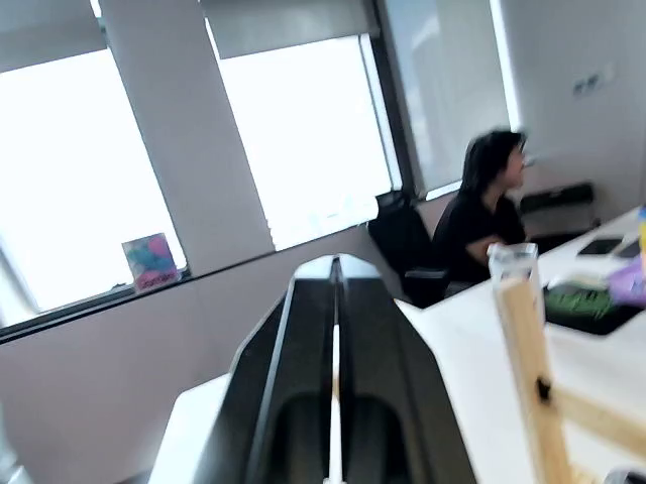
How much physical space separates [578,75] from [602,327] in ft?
6.535

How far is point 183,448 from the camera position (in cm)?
59.7

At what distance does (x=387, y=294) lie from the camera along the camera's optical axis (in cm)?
7.2

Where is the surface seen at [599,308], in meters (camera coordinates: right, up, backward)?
(0.571, -0.110, -0.645)

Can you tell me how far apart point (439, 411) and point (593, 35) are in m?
2.532

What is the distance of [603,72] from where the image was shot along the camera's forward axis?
169.0 cm

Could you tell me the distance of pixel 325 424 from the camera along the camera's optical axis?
59 mm

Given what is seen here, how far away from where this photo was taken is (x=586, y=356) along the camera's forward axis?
514mm

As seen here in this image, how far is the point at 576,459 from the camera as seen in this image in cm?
35.1

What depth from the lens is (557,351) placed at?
0.551 metres

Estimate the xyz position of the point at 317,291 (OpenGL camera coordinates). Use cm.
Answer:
(-0.3, -0.9, -7.3)

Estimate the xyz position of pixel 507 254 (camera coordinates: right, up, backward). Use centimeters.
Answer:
(35.0, 0.3, -60.1)

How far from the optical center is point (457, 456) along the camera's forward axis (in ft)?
0.164

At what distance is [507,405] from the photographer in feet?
1.522
